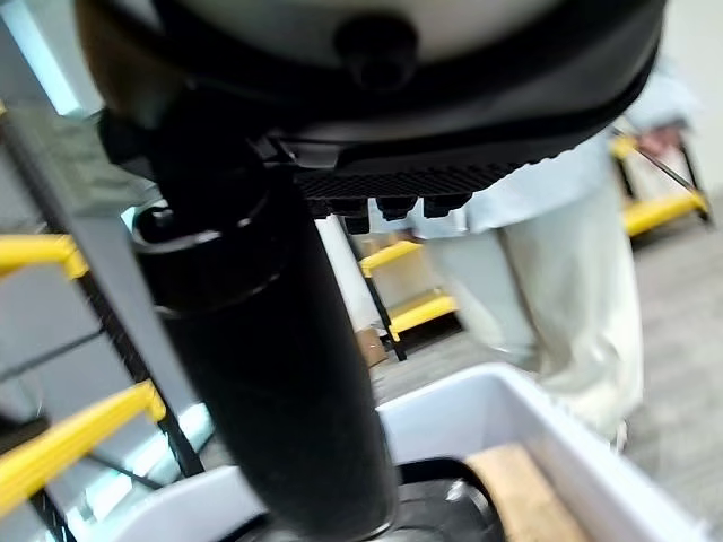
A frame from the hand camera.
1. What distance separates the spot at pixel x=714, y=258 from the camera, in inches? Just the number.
51.7
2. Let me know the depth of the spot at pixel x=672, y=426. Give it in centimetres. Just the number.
79.7
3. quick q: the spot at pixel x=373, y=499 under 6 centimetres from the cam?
No
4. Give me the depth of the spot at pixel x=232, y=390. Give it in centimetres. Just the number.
6.6
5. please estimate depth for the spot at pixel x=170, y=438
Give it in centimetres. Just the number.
85.0
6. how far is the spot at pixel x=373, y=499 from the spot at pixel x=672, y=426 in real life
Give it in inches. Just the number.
42.0
